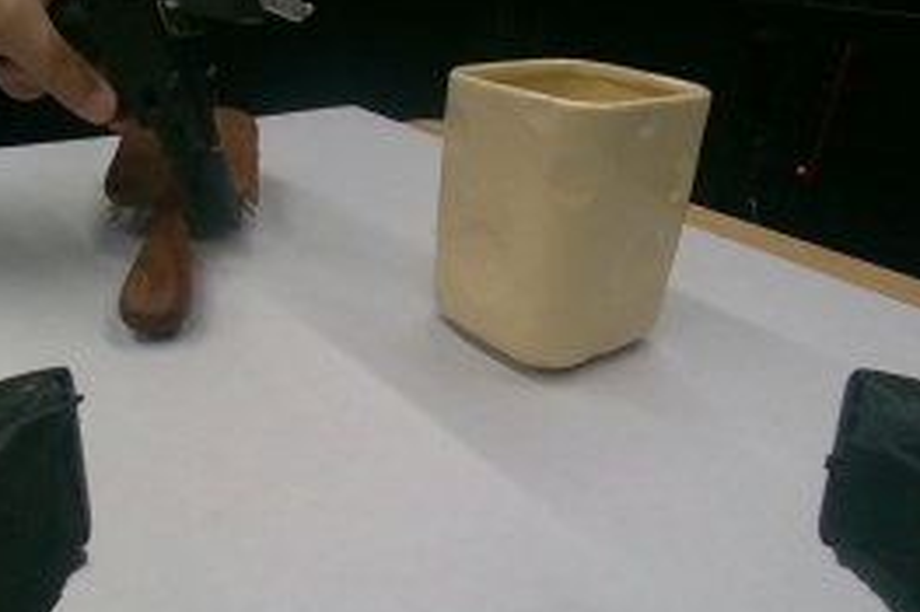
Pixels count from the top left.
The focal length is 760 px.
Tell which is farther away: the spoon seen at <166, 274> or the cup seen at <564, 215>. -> The spoon
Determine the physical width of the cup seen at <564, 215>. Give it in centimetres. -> About 9.8 centimetres
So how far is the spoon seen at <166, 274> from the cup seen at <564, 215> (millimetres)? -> About 173 millimetres
